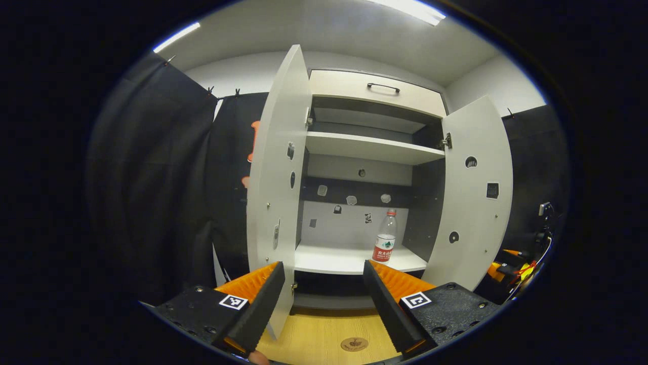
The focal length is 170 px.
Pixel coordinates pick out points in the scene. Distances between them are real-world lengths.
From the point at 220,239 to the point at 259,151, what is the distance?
2.982ft

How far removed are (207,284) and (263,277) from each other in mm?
1004

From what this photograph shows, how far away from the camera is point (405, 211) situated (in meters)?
0.698

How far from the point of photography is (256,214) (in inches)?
7.16

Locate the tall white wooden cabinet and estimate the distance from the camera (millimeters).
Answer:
(374, 147), 512 millimeters

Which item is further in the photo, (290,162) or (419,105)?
(419,105)

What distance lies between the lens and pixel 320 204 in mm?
708

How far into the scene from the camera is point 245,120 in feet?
2.897

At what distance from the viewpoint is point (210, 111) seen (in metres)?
0.799

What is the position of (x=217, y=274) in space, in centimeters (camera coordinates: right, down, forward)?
(-69.0, 65.9, 73.9)

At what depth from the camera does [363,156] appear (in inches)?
26.42

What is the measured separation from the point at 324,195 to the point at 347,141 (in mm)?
311

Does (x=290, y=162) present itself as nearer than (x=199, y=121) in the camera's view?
Yes

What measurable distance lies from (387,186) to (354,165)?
19.4 cm

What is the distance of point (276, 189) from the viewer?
24.8cm

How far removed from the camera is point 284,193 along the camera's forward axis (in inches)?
11.34

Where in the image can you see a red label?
(386, 243)

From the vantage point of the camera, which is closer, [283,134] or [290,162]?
[283,134]

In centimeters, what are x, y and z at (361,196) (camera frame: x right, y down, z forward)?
(17.4, 5.9, 70.8)
